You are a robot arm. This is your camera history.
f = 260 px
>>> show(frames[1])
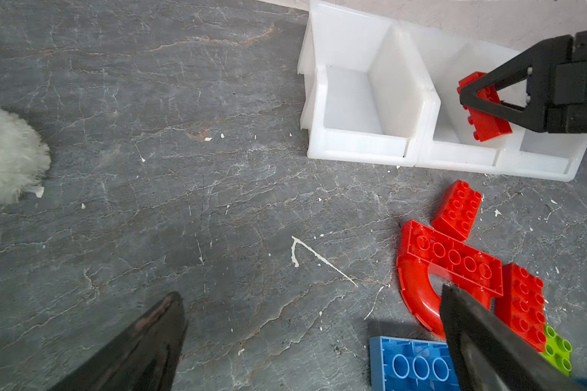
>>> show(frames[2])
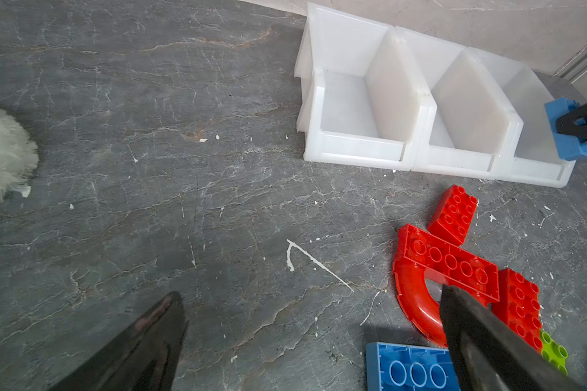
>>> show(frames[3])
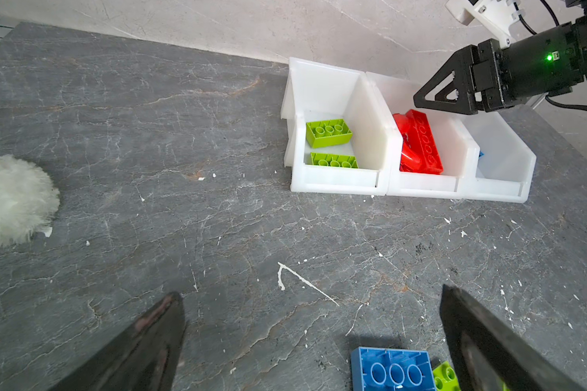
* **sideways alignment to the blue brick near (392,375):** right: 6.4 centimetres
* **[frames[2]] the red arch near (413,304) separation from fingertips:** 16.7 centimetres
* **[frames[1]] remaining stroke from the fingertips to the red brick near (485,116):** 18.4 centimetres
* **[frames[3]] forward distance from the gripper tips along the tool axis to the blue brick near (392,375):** 5.8 centimetres
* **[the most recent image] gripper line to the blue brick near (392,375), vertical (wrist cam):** down: 15.7 centimetres
